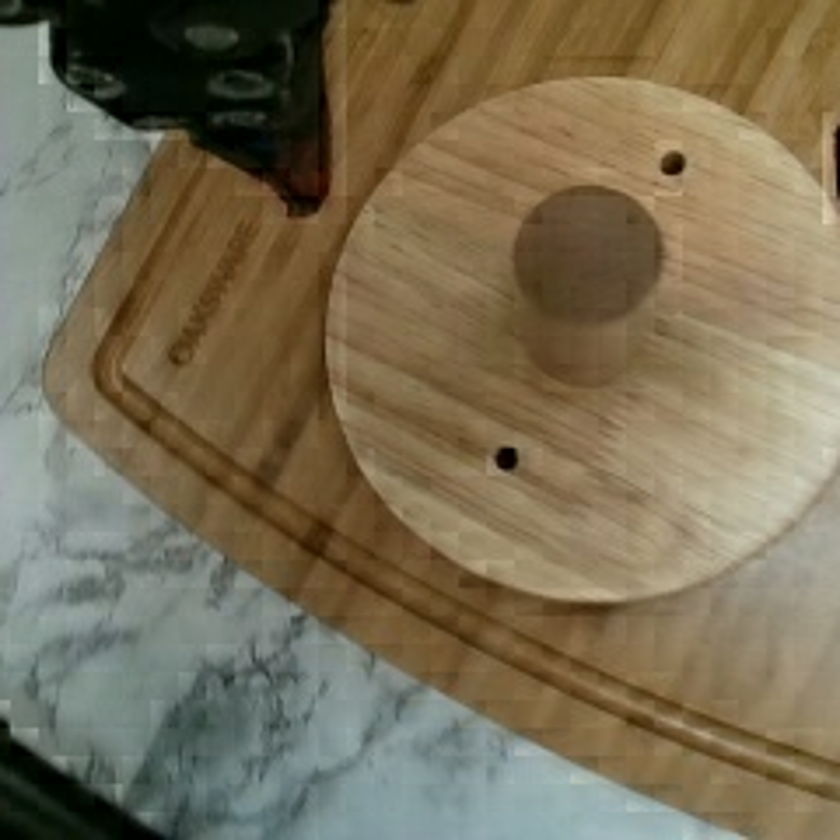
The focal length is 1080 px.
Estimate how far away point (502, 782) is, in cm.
31.2
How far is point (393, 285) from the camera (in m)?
0.298
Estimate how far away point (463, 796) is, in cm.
31.3
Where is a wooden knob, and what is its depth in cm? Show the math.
Location: (589, 236)
Edge pixels: (519, 285), (652, 285)
Span in the image = 652 - 519 = 133 px
Physical span: about 2.7 cm
Distance = focal length * physical span / span in the image = 1080 * 2.7 / 133 = 21.9 cm
